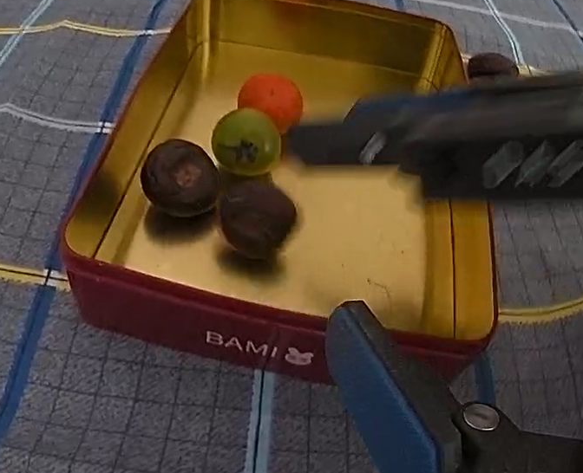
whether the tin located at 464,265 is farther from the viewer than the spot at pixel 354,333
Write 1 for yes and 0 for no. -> 1
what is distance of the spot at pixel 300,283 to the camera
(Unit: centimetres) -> Around 25cm
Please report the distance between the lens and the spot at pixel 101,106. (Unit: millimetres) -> Around 311mm
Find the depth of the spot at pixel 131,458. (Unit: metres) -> Around 0.19m
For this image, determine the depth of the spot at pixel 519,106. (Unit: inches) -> Around 5in
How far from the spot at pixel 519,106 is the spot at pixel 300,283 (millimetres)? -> Around 146mm
